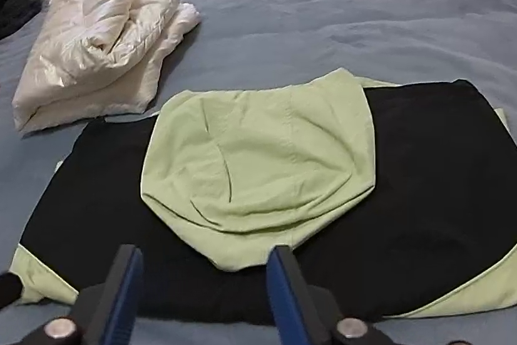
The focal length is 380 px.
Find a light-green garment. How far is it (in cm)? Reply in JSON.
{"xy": [242, 171], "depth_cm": 40.8}
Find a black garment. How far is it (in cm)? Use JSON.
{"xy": [454, 197], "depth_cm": 28.9}
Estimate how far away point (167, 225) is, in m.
0.347
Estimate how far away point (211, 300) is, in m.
0.310
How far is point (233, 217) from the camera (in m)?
0.343
